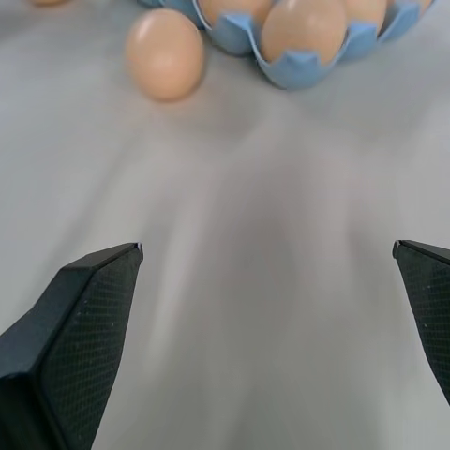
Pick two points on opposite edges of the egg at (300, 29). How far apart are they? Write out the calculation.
Actual size ≈ 3.8 cm
Endpoints: (262, 28), (345, 32)
Size in the image = √((345 − 262)² + (32 − 28)²) = 83 px
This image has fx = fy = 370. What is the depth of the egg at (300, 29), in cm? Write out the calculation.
Depth = focal length × actual size ÷ size in the image = 370 × 3.8 ÷ 83 = 16.9 cm
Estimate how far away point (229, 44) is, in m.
0.19
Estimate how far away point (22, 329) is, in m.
0.06
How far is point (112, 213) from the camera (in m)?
0.15
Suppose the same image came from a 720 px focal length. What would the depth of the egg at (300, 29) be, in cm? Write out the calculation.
Depth = focal length × actual size ÷ size in the image = 720 × 3.8 ÷ 83 = 33.0 cm
